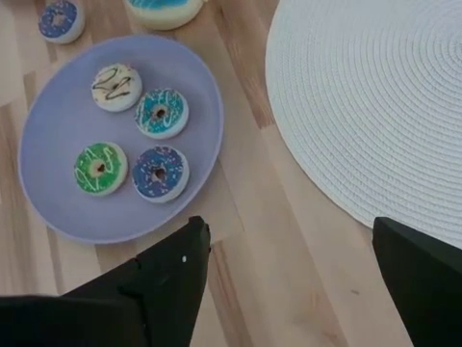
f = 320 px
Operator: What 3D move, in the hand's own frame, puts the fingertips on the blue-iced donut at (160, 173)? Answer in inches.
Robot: Left 3.9 inches, down 1.5 inches and forward 6.1 inches.
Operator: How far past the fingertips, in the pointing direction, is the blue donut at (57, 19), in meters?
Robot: 0.276 meters.
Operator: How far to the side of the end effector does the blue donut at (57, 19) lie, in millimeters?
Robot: Left 234 millimeters.
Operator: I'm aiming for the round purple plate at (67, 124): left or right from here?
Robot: Left.
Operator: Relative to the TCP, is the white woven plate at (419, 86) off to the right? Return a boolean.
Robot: True
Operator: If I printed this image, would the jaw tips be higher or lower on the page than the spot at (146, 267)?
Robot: Higher.
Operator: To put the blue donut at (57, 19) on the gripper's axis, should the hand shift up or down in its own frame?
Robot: Up.
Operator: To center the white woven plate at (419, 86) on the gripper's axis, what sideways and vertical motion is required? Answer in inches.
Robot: Right 4.8 inches and up 1.3 inches.
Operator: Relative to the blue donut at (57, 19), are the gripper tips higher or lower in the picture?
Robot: Lower.
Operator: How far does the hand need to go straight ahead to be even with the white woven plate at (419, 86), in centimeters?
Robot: 18.3 centimeters.
